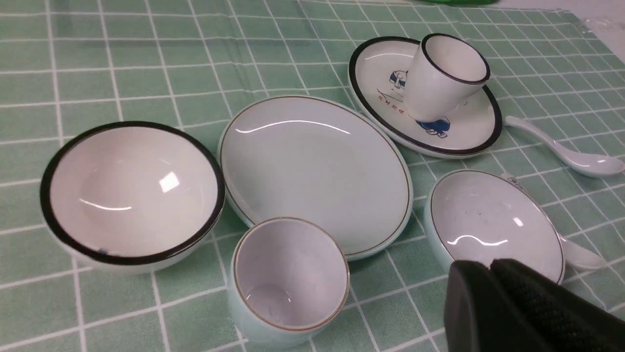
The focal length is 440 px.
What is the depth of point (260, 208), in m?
0.36
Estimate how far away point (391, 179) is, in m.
0.42
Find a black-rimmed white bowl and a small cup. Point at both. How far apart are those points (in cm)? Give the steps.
Black-rimmed white bowl: pixel (131, 192), depth ~ 32.0 cm
Small cup: pixel (289, 270), depth ~ 32.1 cm
Gap in the image plane ~ 12.8 cm
Depth gap = 32.1 - 32.0 = 0.1 cm
Distance = sqrt(gap in the image plane**2 + depth gap**2) = sqrt(12.8**2 + 0.1**2) = 12.8 cm
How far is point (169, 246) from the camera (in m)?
0.29
